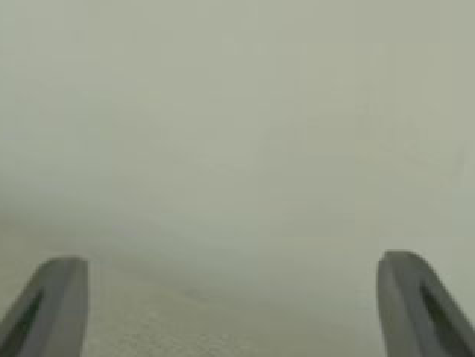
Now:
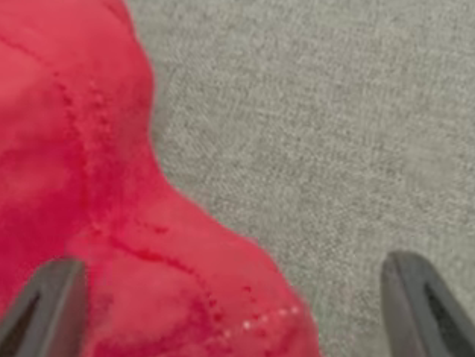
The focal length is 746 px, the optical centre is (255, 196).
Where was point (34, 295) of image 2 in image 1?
on the gripper
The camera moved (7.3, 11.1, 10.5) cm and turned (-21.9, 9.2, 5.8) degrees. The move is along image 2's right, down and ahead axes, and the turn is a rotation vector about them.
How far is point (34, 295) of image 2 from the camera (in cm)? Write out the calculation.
In image 1: it moves with the camera, so can't triangulate
Depth by eye ≈ 9.5 cm
